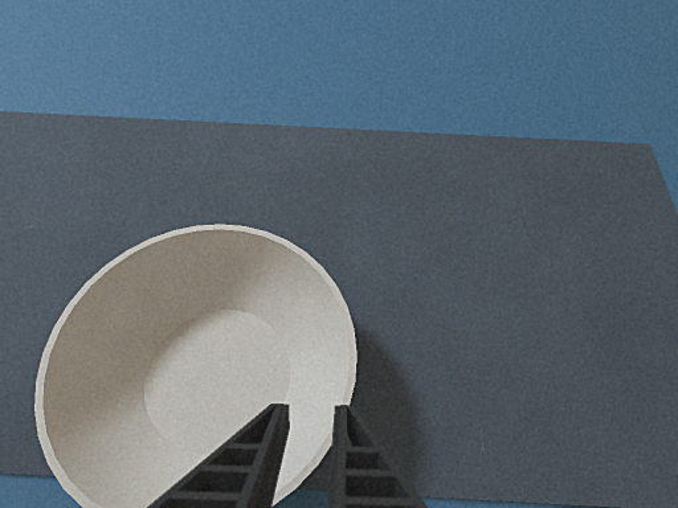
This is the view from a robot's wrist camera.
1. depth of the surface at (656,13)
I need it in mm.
It's roughly 377 millimeters from the lens.
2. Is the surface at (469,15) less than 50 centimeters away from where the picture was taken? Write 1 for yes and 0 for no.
1
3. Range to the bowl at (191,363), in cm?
The depth is 21.7 centimeters.
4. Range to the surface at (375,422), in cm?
About 20.9 centimeters.
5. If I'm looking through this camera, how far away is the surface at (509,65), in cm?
Roughly 34.0 centimeters from the viewpoint.
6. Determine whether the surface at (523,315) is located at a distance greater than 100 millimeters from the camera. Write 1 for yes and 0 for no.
1
